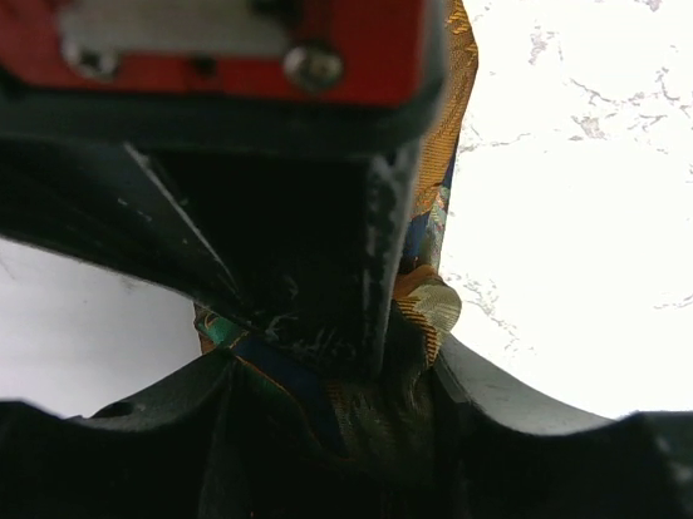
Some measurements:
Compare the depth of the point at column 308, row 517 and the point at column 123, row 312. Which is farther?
The point at column 123, row 312
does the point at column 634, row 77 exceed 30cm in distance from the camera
No
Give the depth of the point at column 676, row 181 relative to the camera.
14.8cm
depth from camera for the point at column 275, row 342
9.2cm
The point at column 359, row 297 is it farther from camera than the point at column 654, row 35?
No
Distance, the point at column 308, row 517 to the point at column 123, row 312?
8.6cm
